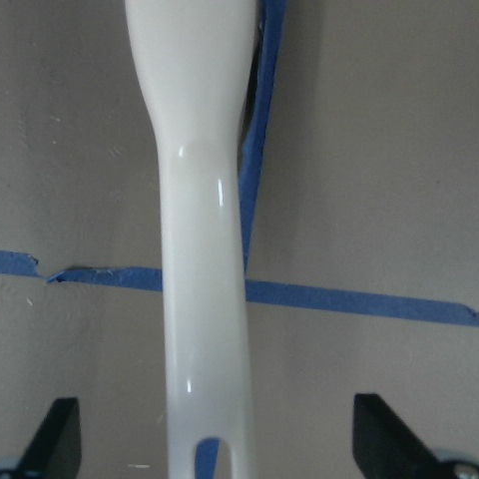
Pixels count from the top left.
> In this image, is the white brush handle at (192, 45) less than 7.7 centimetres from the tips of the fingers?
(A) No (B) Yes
A
